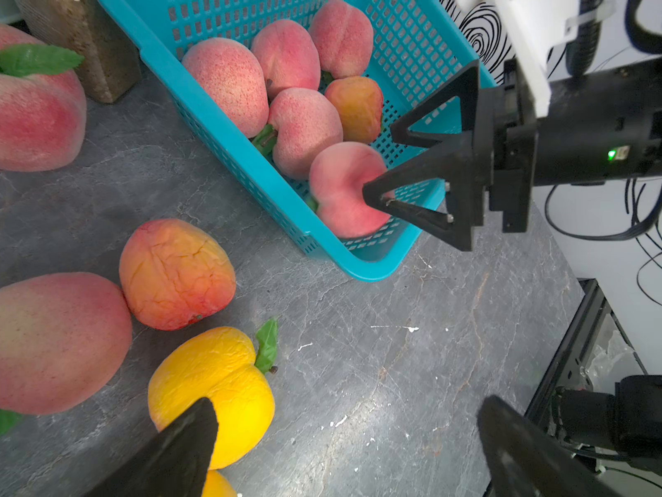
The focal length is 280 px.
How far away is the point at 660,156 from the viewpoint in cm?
12.9

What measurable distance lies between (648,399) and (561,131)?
0.353 metres

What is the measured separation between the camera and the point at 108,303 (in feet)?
0.572

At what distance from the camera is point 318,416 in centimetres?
25.4

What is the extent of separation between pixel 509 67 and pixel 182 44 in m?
0.247

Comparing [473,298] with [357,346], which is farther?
[473,298]

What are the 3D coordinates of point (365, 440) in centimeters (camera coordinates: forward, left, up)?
(26.5, -3.4, -17.3)

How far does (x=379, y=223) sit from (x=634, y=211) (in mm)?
549

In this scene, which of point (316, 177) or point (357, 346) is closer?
point (316, 177)

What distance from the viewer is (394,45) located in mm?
390

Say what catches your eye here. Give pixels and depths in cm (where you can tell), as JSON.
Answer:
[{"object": "leafed peach", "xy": [13, 98]}, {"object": "yellow peach", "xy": [213, 388], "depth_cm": 16.7}, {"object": "creased peach", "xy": [176, 274], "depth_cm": 18.2}]

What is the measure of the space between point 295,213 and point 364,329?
0.165 metres

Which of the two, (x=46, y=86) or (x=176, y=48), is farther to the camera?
(x=176, y=48)

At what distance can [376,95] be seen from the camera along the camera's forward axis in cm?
30.2

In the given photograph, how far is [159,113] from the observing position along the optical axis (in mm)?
271

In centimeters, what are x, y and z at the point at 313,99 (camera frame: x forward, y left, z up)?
(25.4, 1.5, 12.6)

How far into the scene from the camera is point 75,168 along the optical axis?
23.1 centimetres

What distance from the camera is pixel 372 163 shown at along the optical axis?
21.7 centimetres
